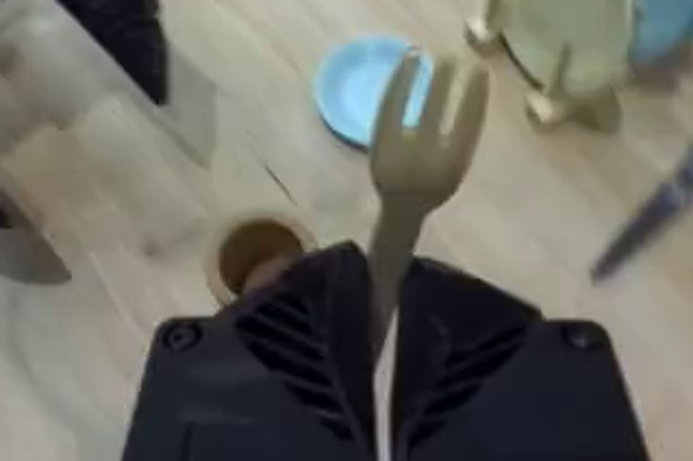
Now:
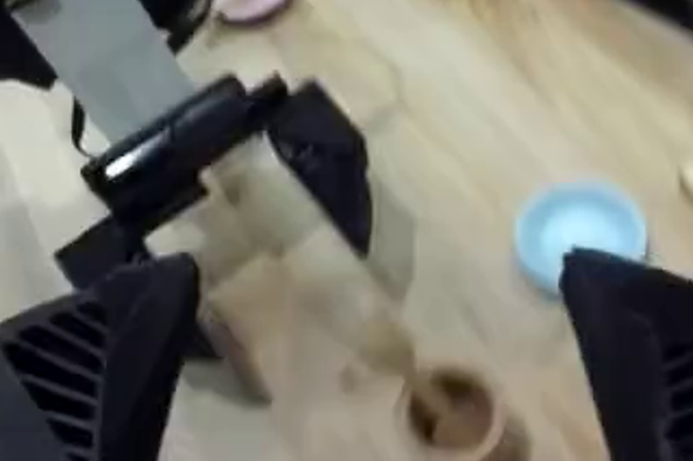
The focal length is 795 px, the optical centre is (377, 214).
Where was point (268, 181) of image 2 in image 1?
[44, 45]
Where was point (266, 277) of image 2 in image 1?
[51, 150]
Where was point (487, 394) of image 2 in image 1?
[296, 243]
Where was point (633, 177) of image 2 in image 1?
[423, 32]
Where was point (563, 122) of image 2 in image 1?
out of view
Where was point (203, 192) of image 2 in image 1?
out of view
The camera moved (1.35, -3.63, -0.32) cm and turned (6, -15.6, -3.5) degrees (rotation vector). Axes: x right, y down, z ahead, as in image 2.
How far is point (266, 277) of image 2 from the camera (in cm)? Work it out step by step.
Match in image 1: (51, 150)
Lens distortion: small
Corrected for the turn = (51, 150) rotated by (-6, 15.6, 3.5) degrees = (286, 223)
Shift in y = 223 − 277 = -54 px
Pixels from centre = 223 − 214 = 9 px
Depth = (focal length × move down − pixels from centre × move ahead) ÷ shift = (795 × (-3.63) − 9 × (-0.32)) ÷ (-54) = (-2885.85 − (-2.88)) ÷ (-54) = -2882.97 ÷ (-54) = 53.4 cm
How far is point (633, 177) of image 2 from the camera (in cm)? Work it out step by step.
Match in image 1: (423, 32)
Lens distortion: small
Corrected for the turn = (423, 32) rotated by (-6, 15.6, 3.5) degrees = (656, 121)
Shift in y = 121 − 177 = -56 px
Pixels from centre = 121 − 214 = -93 px
Depth = (focal length × move down − pixels from centre × move ahead) ÷ shift = (795 × (-3.63) − (-93) × (-0.32)) ÷ (-56) = (-2885.85 − 29.76) ÷ (-56) = -2915.61 ÷ (-56) = 52.1 cm
